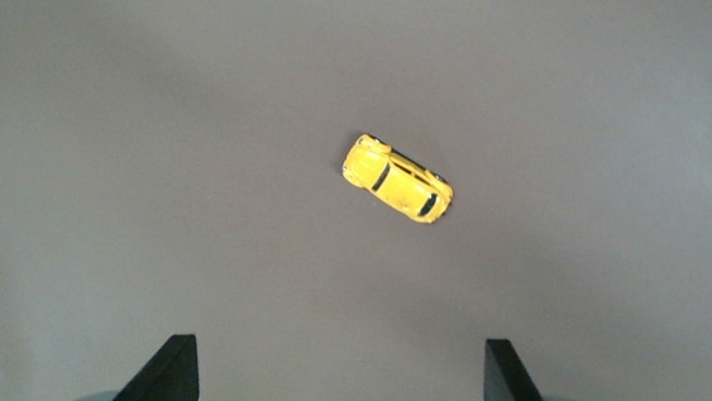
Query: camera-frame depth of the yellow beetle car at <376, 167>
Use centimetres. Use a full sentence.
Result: From the lens, the yellow beetle car at <376, 167> is about 44 centimetres away.
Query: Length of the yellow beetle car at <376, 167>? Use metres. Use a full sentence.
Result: A ruler laid along the yellow beetle car at <376, 167> would read about 0.11 metres.
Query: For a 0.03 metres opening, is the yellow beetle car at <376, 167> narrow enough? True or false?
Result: false
